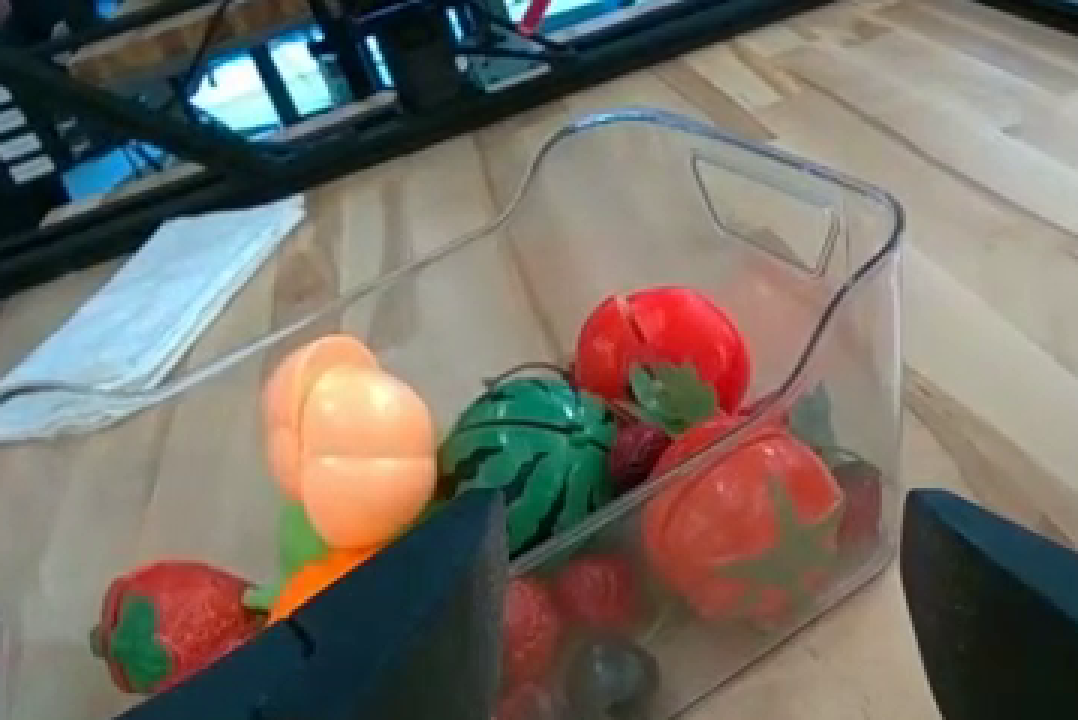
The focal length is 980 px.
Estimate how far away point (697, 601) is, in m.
0.25
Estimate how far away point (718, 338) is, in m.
0.33
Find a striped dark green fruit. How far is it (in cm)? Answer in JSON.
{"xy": [525, 447], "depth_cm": 29.2}
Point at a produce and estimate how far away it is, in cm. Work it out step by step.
Location: (657, 326)
Endpoints: (580, 336), (748, 354)
Apparent span = √((748 − 580)² + (354 − 336)²) = 169 px
True span ≈ 5.9 cm
Distance from the camera = focal length × true span / apparent span = 980 × 5.9 / 169 = 34.2 cm
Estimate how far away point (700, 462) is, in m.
0.23
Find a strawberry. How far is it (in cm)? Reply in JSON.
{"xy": [176, 619], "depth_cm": 29.3}
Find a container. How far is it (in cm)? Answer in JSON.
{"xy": [22, 528], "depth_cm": 43.3}
